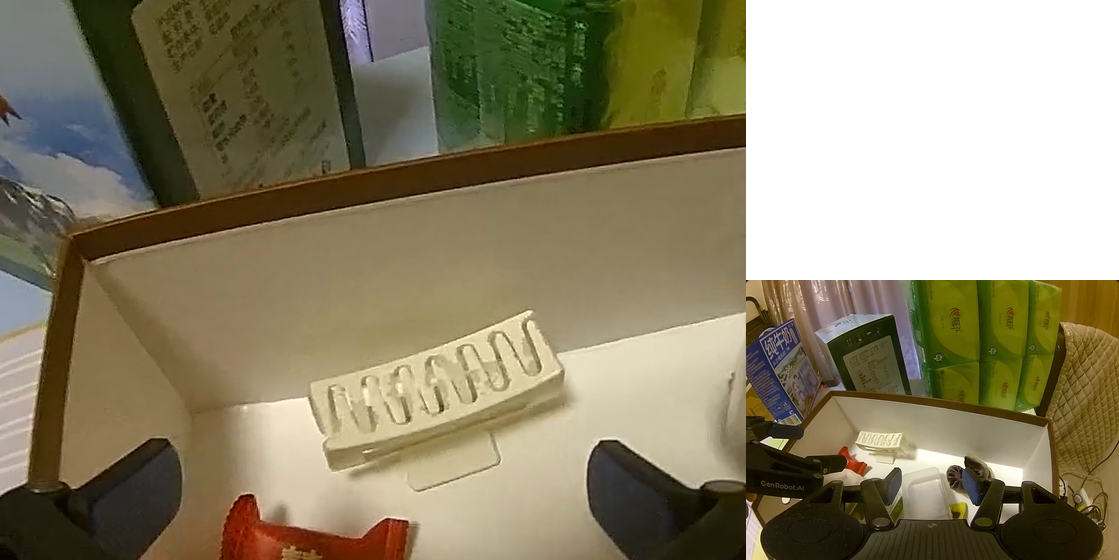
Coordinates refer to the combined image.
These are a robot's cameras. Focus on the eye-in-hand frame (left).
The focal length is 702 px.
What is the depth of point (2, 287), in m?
0.34
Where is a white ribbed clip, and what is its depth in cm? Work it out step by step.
Location: (438, 396)
Opposite edges: (319, 429), (554, 351)
Size in pixels = sqrt((554 - 319)^2 + (429 - 351)^2) = 248 px
True size ≈ 8.2 cm
Distance = focal length * true size / size in pixels = 702 * 8.2 / 248 = 23.2 cm
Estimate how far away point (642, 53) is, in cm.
24.1
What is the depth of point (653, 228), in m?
0.22
